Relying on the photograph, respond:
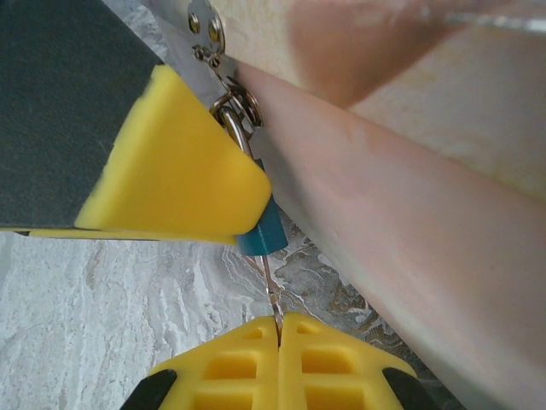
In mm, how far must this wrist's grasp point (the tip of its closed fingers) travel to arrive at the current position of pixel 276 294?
72

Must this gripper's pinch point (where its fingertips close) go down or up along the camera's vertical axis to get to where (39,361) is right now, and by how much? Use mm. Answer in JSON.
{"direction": "down", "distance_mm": 59}

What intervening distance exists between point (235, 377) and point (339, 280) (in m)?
0.09

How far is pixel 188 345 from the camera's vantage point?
0.552 ft

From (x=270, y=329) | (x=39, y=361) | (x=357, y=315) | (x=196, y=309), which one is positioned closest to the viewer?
(x=270, y=329)

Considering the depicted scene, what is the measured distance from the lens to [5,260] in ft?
0.89

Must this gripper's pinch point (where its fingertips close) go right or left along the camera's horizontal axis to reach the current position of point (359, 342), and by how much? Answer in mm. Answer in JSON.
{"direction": "right", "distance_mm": 18}

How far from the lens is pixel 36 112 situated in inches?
2.31

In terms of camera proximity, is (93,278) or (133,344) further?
(93,278)

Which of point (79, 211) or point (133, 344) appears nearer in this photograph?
point (79, 211)

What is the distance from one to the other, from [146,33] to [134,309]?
376mm

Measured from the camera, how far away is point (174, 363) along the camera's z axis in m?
0.07

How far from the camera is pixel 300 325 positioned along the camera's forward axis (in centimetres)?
8.3

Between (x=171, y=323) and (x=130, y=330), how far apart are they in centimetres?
2.7

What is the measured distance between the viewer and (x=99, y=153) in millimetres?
60

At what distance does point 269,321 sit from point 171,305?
118 mm

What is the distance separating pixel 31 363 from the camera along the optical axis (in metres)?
0.20

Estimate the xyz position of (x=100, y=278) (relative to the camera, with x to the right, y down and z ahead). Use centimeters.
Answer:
(-11.5, 4.8, 21.8)

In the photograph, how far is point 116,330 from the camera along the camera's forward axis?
0.19m

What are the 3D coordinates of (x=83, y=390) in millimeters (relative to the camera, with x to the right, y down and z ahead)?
(-102, 99, 177)

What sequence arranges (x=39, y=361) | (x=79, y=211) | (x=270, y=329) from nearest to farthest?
(x=79, y=211) → (x=270, y=329) → (x=39, y=361)

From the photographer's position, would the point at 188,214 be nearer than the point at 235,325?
Yes

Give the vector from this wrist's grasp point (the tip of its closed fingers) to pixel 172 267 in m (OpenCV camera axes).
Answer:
(-0.062, 0.002, 0.106)

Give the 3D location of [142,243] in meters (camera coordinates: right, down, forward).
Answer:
(-0.088, 0.025, 0.221)

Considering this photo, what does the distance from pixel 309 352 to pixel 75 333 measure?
0.19 m

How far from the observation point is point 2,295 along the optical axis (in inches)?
9.73

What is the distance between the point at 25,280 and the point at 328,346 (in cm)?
26.6
